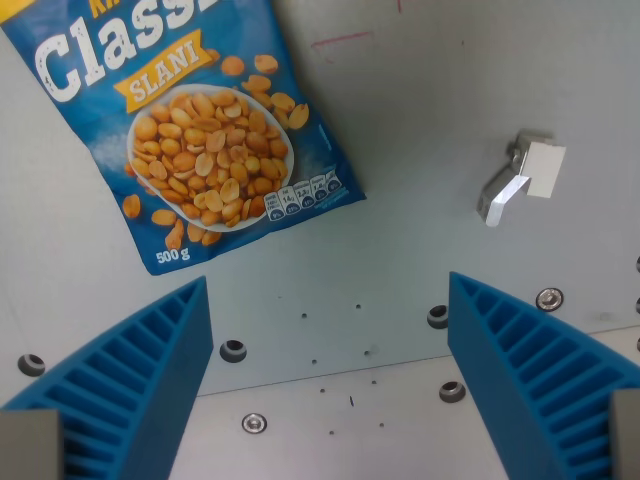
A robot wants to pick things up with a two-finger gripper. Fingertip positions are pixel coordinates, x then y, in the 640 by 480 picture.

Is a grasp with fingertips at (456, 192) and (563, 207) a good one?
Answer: Yes

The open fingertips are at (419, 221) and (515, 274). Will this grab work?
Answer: No

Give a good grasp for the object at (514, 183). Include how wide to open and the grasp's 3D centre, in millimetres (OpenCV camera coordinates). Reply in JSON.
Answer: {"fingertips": [[486, 162], [555, 199]], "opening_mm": 50, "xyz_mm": [119, -43, 362]}

